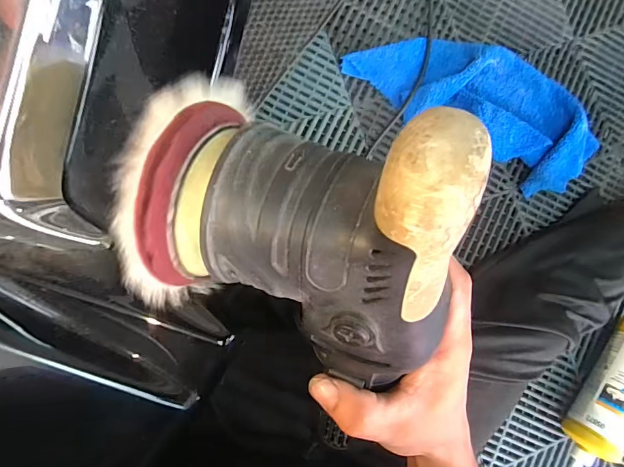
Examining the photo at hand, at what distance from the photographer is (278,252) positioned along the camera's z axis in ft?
0.547

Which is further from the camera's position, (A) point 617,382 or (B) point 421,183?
(A) point 617,382

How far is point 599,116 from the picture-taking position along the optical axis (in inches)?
24.65

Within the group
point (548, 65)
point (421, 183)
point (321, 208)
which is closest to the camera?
point (421, 183)

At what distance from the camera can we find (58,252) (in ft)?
0.690

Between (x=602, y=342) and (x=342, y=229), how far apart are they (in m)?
0.644

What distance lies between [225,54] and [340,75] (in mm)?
466

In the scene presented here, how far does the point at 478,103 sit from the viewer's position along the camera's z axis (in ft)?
1.917

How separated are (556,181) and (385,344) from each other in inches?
21.63

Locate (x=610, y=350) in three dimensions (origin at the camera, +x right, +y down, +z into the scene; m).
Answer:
(0.439, 0.172, 0.540)

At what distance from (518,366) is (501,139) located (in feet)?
1.090

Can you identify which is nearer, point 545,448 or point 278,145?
point 278,145

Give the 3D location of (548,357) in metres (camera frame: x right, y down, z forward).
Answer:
(0.299, 0.156, 0.473)

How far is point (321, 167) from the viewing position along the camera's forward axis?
17.1cm

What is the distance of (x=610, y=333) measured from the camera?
57.9 cm

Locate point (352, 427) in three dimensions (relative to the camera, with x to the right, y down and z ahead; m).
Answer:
(0.021, 0.100, 0.204)

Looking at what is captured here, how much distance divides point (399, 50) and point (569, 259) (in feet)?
1.295

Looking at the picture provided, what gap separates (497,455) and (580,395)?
0.155 m

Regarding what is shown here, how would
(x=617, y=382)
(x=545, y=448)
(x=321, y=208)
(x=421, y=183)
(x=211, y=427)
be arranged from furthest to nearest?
(x=545, y=448), (x=617, y=382), (x=211, y=427), (x=321, y=208), (x=421, y=183)

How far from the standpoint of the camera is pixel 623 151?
618 millimetres

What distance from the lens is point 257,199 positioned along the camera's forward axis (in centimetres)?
16.4

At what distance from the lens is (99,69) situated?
0.678 feet

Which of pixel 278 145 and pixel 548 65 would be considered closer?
pixel 278 145
